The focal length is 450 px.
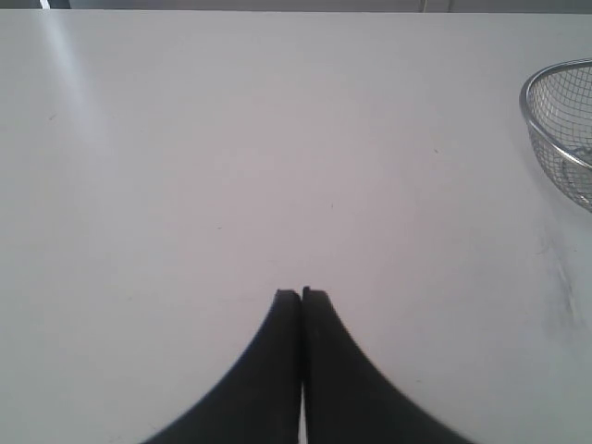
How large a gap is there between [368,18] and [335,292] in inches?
19.21

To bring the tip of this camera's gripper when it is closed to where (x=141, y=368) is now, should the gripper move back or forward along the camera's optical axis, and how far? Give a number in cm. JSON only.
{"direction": "forward", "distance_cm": 13.1}

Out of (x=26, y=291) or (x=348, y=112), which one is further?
(x=348, y=112)

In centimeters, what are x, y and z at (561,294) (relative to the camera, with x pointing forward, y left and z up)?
(29.3, -16.9, -5.9)

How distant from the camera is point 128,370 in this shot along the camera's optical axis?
0.25m

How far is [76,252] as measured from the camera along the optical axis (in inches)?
12.37

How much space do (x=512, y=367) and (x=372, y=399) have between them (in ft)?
0.73

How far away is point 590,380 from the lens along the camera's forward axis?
24.8 centimetres

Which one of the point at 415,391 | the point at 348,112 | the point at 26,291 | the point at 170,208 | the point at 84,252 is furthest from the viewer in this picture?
the point at 348,112

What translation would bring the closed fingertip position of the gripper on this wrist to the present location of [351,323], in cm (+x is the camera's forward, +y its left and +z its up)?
(15.4, -3.2, -4.1)

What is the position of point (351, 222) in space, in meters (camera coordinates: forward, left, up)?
(0.340, -0.042, -0.016)

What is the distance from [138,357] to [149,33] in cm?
47.3

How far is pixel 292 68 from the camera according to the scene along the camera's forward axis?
533mm

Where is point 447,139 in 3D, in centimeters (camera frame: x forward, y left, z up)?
(42.9, -14.3, 5.8)

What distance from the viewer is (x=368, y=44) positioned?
0.58 m

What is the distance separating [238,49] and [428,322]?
1.384 feet

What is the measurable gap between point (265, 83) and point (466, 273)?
0.31 m

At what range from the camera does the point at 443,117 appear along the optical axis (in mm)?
458

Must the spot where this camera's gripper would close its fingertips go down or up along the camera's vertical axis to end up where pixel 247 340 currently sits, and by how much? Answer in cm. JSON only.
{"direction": "down", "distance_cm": 4.9}

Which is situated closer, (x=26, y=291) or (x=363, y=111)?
(x=26, y=291)

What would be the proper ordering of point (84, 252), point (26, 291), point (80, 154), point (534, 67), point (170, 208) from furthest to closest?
point (534, 67)
point (80, 154)
point (170, 208)
point (84, 252)
point (26, 291)

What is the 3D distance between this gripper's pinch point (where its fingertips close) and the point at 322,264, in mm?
190

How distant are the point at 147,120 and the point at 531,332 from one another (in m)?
0.37

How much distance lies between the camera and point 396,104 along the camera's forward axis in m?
0.47

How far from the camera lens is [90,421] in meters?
0.23

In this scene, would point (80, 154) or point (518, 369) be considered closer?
point (518, 369)

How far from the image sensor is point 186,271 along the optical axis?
11.92 inches
